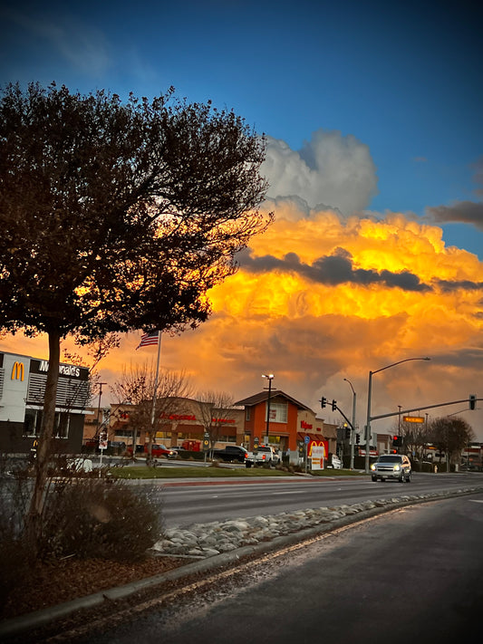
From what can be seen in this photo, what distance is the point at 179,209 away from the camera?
8.51m

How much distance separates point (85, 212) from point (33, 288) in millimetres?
1019

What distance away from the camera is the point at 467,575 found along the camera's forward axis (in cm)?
943

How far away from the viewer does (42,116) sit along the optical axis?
809 centimetres

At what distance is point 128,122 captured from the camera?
8.27 metres

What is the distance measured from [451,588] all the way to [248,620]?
128 inches

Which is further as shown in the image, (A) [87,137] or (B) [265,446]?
(B) [265,446]

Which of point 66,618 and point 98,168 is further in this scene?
point 98,168

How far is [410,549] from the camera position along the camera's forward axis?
11.9 m

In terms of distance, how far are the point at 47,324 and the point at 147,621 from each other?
3.64m

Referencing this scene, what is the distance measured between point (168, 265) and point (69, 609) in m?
4.07

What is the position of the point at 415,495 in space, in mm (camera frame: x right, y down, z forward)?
(7417, 7378, 29109)

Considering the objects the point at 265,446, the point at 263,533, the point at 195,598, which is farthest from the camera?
the point at 265,446

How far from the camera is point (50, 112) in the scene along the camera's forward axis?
809 cm

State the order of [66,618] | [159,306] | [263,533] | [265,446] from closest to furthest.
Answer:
[66,618]
[159,306]
[263,533]
[265,446]

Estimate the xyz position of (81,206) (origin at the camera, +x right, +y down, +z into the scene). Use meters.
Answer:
(-1.80, -1.30, 7.64)

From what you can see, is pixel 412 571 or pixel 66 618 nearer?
pixel 66 618

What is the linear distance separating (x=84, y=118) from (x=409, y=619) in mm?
6603

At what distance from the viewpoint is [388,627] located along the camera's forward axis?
646 centimetres

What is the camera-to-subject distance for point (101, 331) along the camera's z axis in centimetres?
884

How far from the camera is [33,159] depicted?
762 cm

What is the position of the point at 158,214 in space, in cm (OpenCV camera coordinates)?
(-103, -133, 841)

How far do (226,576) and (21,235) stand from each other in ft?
15.9
